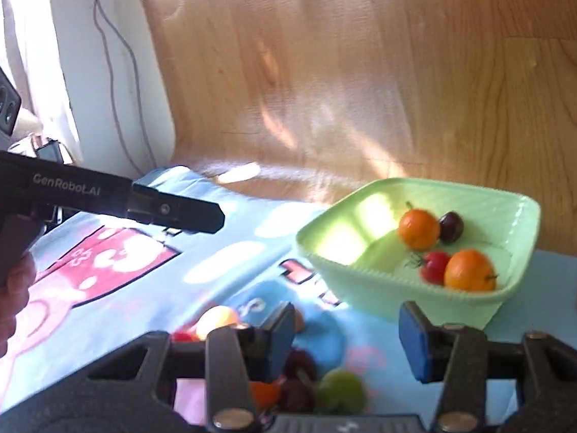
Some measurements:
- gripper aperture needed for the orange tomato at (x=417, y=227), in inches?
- Around 1.6 inches.
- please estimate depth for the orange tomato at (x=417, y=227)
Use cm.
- Around 33.7 centimetres.
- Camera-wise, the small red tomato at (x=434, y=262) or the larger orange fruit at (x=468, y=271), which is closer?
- The larger orange fruit.
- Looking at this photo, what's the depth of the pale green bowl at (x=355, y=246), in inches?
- Around 14.2 inches.
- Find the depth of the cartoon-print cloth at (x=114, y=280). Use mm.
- Around 357 millimetres.
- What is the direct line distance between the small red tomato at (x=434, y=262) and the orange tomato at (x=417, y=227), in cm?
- Around 5.3 centimetres.
